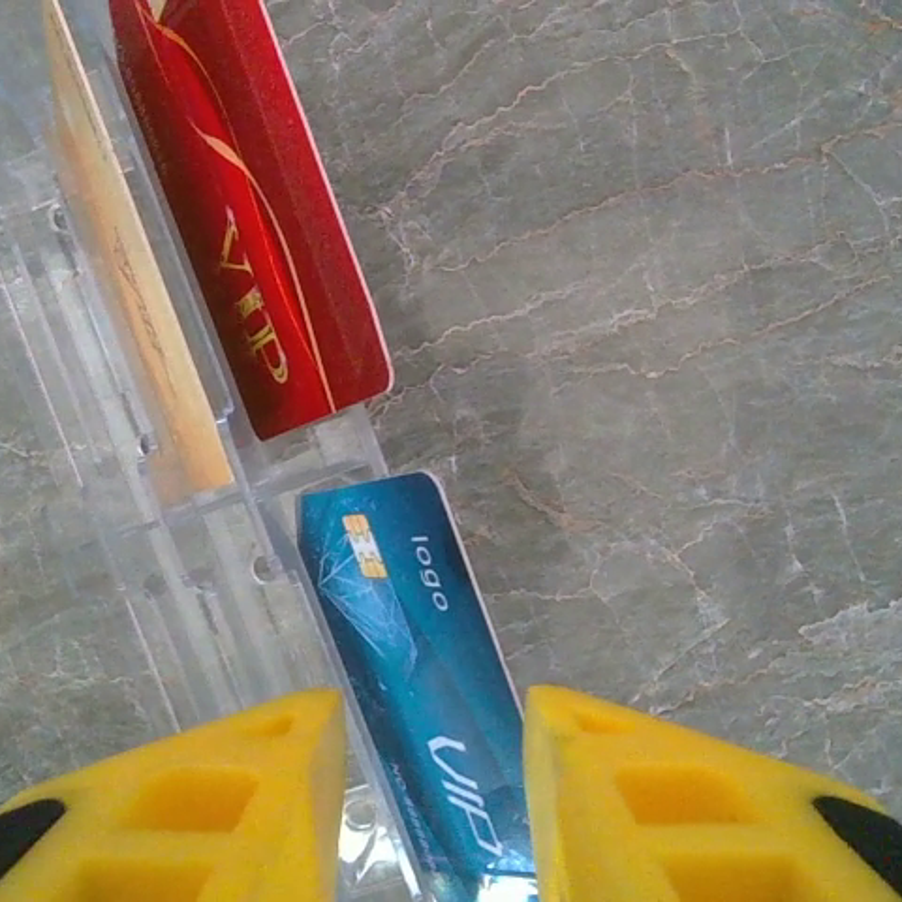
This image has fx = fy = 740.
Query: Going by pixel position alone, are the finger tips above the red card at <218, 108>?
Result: no
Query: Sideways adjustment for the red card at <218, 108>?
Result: left: 3.0 centimeters
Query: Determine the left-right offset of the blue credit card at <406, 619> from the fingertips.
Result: left: 0.4 centimeters
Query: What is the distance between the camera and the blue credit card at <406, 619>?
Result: 11.2 centimeters
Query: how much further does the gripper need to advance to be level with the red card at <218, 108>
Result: 4.5 centimeters
